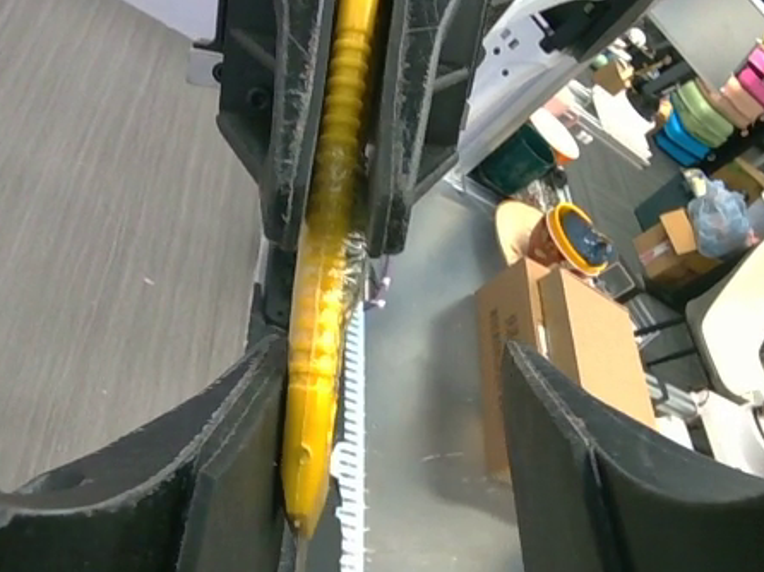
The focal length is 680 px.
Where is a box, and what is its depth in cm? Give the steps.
Location: (665, 247)
Endpoints: (644, 270), (694, 237)
Apparent size = sqrt((694 - 644)^2 + (270 - 237)^2) = 60 px
Actual size ≈ 30.1 cm
Distance = focal length * actual size / apparent size = 680 * 30.1 / 60 = 341.1 cm
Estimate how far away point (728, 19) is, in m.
1.030
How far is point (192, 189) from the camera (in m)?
0.669
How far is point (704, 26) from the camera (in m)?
1.070
